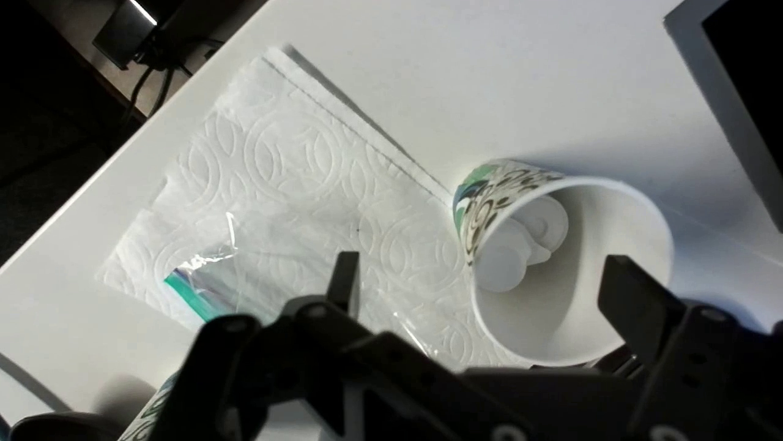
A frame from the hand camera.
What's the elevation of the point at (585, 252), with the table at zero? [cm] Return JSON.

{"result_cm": 6.3}

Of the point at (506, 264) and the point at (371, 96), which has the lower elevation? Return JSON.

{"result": "point at (371, 96)"}

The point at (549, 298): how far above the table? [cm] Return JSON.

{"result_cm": 7.0}

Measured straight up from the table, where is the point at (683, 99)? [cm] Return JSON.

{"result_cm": 0.0}

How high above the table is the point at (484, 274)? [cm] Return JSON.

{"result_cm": 8.6}

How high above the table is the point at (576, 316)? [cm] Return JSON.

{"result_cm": 8.8}

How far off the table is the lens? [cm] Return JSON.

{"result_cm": 27.8}

